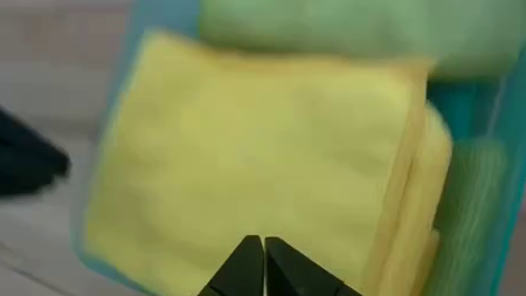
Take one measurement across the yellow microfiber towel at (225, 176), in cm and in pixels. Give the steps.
Actual size ≈ 14.1 cm
Endpoints: (98, 163), (407, 195)
Apparent size = √((407 − 98)² + (195 − 163)²) = 311 px
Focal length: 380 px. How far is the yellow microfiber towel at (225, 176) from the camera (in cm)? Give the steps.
Distance from the camera = focal length × actual size / apparent size = 380 × 14.1 / 311 = 17.2 cm
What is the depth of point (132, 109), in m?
0.189
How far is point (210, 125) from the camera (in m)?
0.180
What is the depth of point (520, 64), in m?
0.172
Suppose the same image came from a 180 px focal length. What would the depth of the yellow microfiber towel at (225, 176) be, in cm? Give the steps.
Distance from the camera = focal length × actual size / apparent size = 180 × 14.1 / 311 = 8.2 cm
